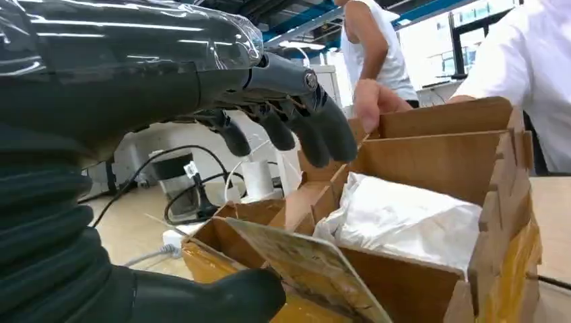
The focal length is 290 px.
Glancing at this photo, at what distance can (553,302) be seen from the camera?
0.199m

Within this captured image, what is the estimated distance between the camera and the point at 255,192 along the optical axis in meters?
0.514

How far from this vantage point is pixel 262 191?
1.683 feet

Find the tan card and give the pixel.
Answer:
[306, 266]

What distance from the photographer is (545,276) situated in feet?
0.726
